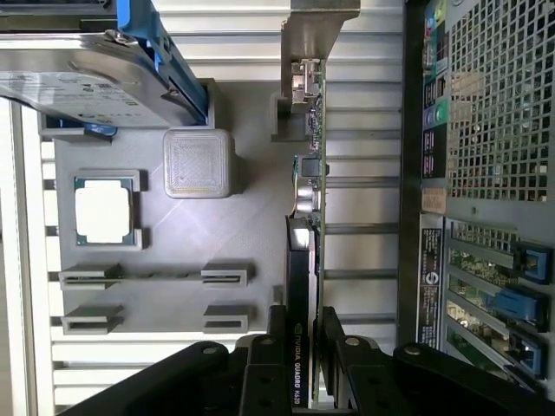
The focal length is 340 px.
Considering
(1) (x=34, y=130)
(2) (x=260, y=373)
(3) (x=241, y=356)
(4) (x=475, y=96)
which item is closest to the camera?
(2) (x=260, y=373)

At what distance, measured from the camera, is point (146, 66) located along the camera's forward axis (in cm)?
15.0

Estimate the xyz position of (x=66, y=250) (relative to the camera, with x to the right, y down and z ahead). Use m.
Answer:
(-0.176, 0.032, 0.283)

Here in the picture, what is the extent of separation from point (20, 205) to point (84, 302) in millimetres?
98

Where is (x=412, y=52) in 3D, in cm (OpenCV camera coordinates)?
(10.2, -12.1, 25.9)

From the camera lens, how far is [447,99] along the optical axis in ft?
0.743

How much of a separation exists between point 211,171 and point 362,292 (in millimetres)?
201

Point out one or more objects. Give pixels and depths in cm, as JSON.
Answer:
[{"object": "tray", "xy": [251, 225], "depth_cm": 28.4}, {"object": "hard drive", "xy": [78, 82], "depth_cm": 16.8}, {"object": "gpu", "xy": [305, 217], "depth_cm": 16.0}, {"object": "square processor chip", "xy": [102, 214], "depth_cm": 26.6}]

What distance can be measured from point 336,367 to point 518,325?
0.346 feet

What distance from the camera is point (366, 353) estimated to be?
0.354ft

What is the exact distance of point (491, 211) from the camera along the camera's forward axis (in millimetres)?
180

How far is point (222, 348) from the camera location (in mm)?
107

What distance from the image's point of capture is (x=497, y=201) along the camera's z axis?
174mm

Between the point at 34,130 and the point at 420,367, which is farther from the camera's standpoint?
the point at 34,130

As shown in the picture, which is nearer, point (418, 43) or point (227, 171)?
point (227, 171)

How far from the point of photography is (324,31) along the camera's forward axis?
0.126 meters

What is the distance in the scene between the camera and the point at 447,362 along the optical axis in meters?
0.100

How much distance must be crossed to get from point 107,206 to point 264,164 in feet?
0.421
